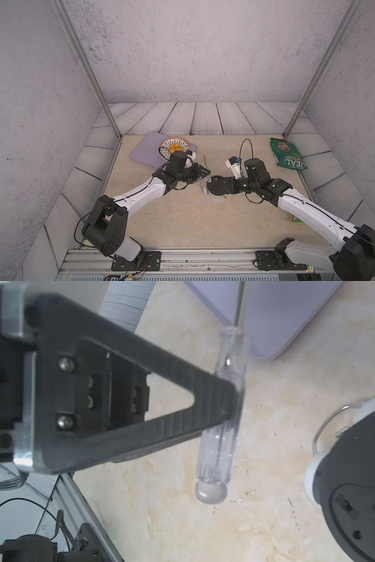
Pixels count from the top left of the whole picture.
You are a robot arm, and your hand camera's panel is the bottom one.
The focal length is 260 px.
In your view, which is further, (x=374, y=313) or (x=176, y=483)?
(x=176, y=483)

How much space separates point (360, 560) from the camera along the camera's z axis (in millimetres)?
158

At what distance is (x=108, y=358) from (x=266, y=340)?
26.6cm

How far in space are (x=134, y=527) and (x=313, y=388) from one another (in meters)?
0.34

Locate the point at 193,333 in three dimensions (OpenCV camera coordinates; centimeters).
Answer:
(1.4, -13.8, 46.4)

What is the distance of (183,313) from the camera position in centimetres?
50.2

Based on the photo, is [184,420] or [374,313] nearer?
[184,420]

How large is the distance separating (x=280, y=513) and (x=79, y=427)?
0.749 ft

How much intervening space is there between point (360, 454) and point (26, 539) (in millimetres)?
431

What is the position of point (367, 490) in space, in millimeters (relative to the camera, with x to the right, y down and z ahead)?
(130, 47, 167)

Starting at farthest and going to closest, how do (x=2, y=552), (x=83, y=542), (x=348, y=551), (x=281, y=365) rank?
(x=83, y=542) → (x=2, y=552) → (x=281, y=365) → (x=348, y=551)

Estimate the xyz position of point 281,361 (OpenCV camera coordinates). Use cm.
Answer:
(11.9, -7.0, 31.9)

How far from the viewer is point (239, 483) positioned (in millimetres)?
316

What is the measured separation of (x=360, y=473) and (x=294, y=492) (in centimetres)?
9.6

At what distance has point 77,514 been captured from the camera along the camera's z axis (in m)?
0.55

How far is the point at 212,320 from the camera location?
43.5 centimetres

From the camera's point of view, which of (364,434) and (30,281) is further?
(364,434)

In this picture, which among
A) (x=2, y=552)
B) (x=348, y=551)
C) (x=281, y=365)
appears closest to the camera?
(x=348, y=551)

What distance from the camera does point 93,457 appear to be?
0.353ft

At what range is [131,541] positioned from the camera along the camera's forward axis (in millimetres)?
431

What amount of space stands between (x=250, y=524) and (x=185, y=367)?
0.23 meters

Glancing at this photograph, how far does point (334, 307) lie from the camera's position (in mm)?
283

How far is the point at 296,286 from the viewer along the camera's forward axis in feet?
1.07
